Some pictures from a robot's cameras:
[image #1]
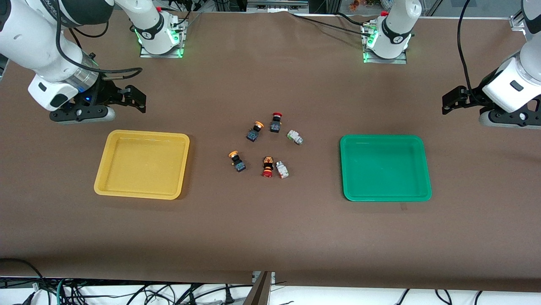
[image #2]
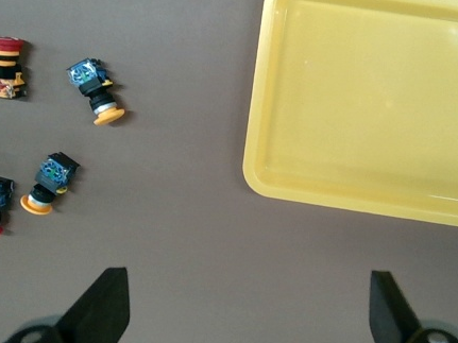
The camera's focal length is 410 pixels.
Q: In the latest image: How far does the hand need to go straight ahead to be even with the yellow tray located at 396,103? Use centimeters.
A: ~34.3 centimetres.
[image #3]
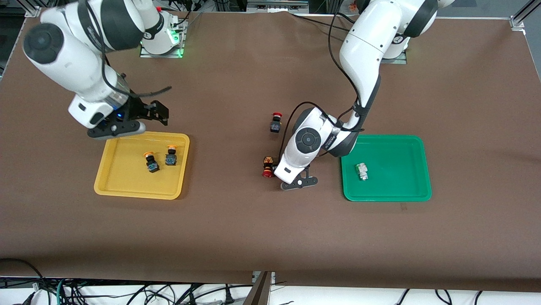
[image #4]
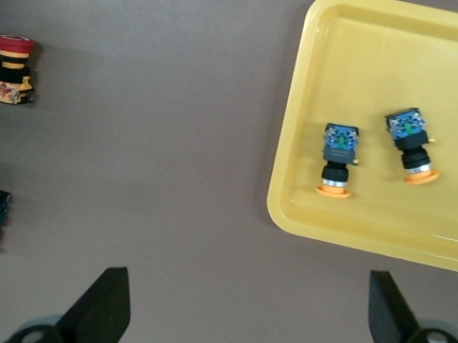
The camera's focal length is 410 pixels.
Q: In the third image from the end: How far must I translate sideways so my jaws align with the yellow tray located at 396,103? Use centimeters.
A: Right 15.5 centimetres.
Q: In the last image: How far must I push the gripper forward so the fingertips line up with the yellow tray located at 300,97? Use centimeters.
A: ~27.8 centimetres.
